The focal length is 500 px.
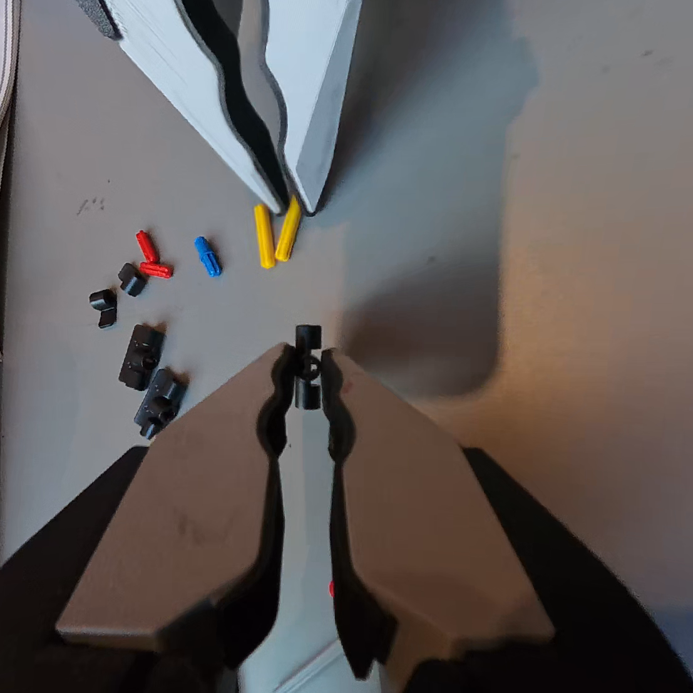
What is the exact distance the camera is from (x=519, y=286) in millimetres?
145

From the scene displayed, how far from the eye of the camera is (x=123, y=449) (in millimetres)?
189

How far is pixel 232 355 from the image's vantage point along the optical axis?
17.8 centimetres

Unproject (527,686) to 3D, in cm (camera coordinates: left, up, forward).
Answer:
(-2.1, -4.0, 5.7)

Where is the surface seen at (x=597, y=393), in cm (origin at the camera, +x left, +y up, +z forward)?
(-6.2, -1.3, 13.2)

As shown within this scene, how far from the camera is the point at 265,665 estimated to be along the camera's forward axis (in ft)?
0.485

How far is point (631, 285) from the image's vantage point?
0.135 metres

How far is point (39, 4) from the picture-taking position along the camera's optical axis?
0.273 meters

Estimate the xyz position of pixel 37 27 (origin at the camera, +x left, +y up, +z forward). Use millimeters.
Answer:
(162, 163, 270)

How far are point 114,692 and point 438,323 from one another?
122 millimetres

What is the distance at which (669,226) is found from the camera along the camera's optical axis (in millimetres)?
135

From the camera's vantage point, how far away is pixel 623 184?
0.142 meters

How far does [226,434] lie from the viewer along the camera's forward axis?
9.5 cm

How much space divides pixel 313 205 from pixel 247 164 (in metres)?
0.025
